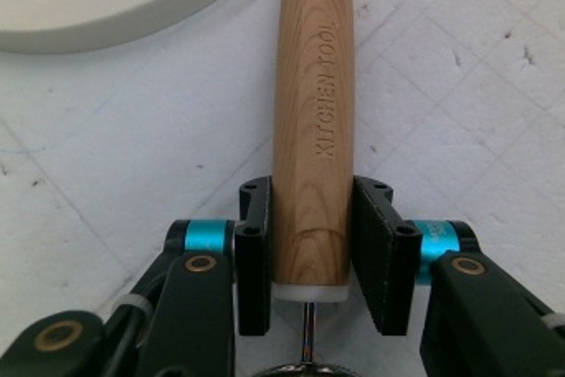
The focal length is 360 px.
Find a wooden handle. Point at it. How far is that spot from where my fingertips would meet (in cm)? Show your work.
Where the fingertips would meet: at (310, 212), depth ≈ 11.2 cm
Wooden handle: at (313, 147), depth ≈ 8.0 cm
Forward = object depth - fingertip depth = 8.0 - 11.2 = -3.2 cm
Right of the fingertips ≈ -0.2 cm
Down from the fingertips ≈ -1.6 cm
Straight-line distance = sqrt(forward^2 + right^2 + down^2) = sqrt((-3.2)^2 + (-0.2)^2 + (-1.6)^2) = 3.6 cm
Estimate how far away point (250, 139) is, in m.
0.114
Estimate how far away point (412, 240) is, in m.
0.064
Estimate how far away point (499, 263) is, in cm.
9.9
